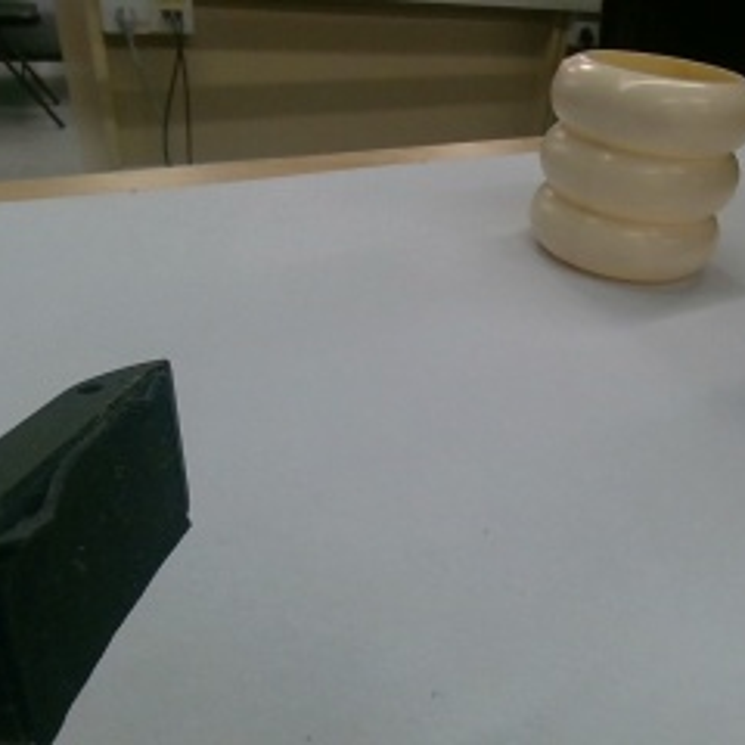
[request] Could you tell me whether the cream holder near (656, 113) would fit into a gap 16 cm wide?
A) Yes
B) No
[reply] A
